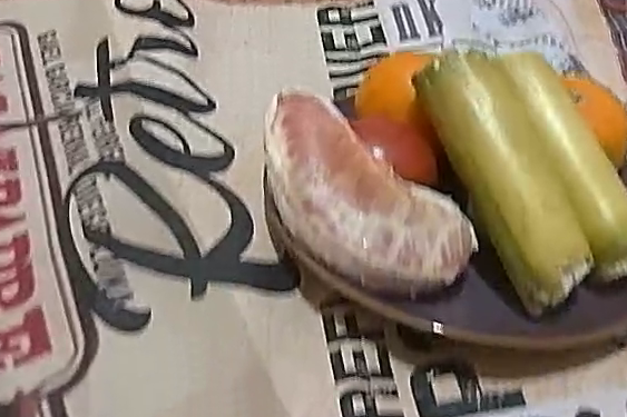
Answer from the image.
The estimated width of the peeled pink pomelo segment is 4.7 cm.
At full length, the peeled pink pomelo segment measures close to 9.3 cm.
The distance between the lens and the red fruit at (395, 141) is 28.0 cm.
